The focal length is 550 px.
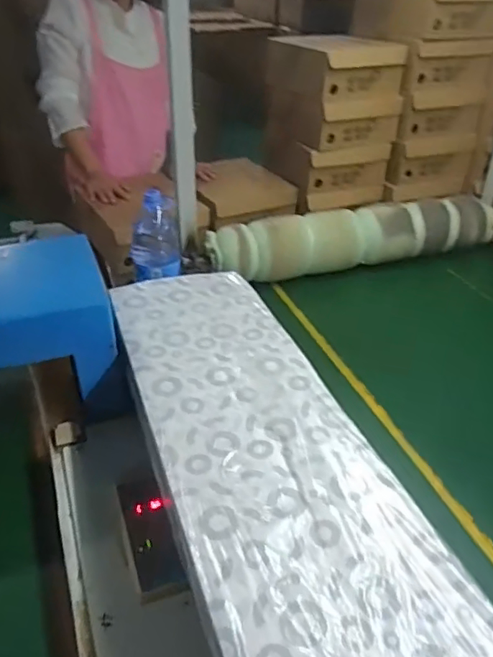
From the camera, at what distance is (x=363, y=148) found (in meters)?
1.41

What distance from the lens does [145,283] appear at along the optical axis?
1.14 m

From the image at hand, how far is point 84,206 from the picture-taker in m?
1.38

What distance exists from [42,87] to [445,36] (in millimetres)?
1010

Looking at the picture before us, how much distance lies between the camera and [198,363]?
91.7cm

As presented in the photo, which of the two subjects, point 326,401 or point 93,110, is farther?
point 93,110

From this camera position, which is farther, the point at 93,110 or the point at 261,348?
the point at 93,110

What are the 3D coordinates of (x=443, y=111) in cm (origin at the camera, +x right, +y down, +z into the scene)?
(51.1, -56.4, 143.2)

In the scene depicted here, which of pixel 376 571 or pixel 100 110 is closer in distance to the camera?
pixel 376 571

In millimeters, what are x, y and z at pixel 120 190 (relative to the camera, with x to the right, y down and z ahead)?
(-317, -346, 1384)

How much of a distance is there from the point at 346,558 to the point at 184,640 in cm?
24.0

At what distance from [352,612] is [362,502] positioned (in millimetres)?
140

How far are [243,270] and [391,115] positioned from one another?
1.833 ft

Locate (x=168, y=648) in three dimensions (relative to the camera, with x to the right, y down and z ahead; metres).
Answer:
(-0.097, 0.398, 0.697)

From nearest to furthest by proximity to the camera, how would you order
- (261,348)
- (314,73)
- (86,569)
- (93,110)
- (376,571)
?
(376,571) < (86,569) < (261,348) < (314,73) < (93,110)

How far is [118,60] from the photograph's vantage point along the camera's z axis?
1429 mm

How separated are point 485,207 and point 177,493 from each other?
1.23 meters

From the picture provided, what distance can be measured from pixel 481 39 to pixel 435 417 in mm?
1001

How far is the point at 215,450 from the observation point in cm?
76.6

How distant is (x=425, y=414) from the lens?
1637 millimetres

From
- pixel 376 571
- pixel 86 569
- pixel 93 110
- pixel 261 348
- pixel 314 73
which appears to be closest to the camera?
pixel 376 571

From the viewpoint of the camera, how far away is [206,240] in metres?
1.28

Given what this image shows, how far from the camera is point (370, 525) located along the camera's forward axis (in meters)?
0.68
